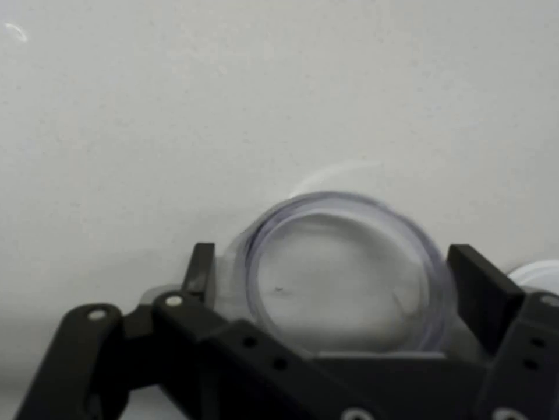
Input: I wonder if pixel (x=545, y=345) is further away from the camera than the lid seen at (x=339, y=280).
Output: nope
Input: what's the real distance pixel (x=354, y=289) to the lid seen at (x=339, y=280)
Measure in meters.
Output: That's roughly 0.008 meters.
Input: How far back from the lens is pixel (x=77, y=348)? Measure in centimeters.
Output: Pixel (x=77, y=348) sits about 9.2 centimeters away.
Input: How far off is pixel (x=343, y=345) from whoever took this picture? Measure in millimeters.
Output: About 185 millimeters from the camera.
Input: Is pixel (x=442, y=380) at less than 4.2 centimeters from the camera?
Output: nope
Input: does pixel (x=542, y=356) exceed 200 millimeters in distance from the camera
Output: nope
